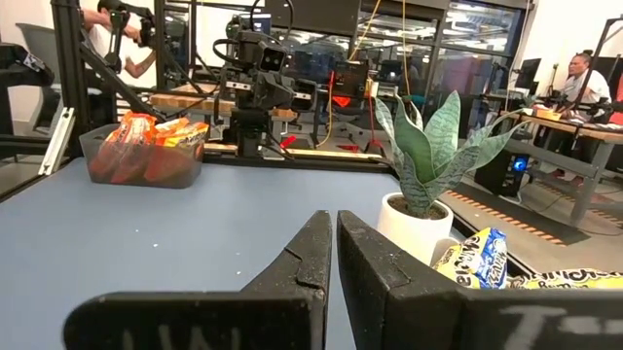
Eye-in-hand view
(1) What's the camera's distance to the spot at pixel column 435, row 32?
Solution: 3.92 meters
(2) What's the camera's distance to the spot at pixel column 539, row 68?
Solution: 3.68 meters
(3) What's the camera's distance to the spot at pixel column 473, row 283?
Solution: 0.25 meters
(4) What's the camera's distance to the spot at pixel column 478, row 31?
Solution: 4.10 meters
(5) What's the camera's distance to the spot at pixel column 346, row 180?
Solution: 0.67 meters
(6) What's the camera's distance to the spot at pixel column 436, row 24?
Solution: 3.89 meters
